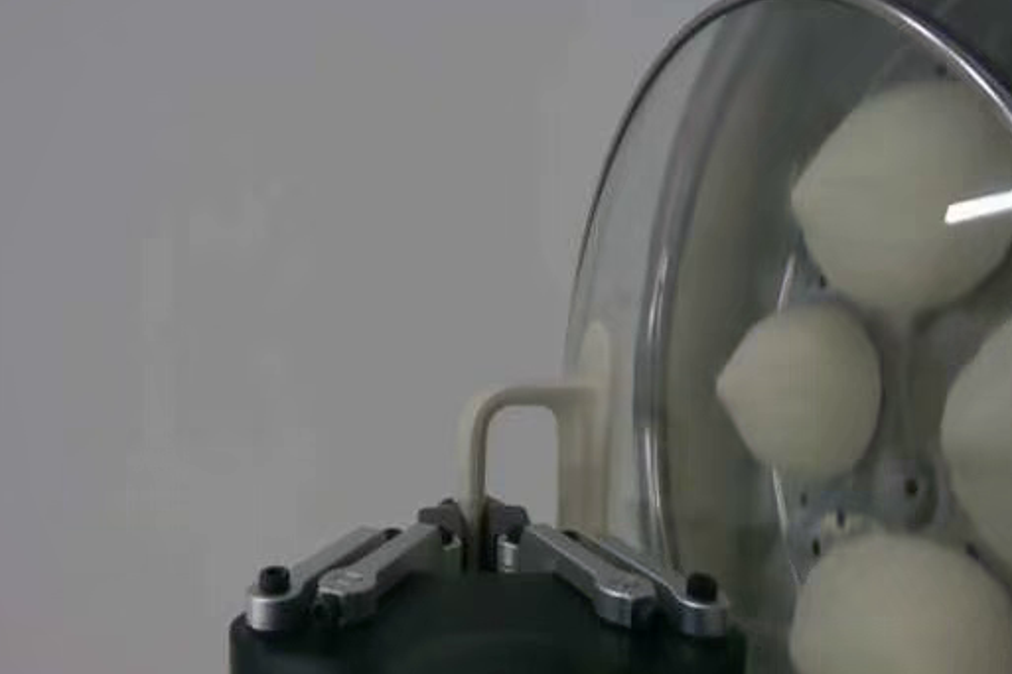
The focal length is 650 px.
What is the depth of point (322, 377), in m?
0.54
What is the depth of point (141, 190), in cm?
52.2
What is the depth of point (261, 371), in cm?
53.5
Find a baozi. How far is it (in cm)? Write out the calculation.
Position in the image: (803, 385)
Edge pixels: (739, 431), (877, 355)
Span in the image = √((877 - 739)² + (431 - 355)²) = 158 px
Actual span ≈ 6.0 cm
Depth = focal length · actual span / span in the image = 650 · 6.0 / 158 = 24.7 cm
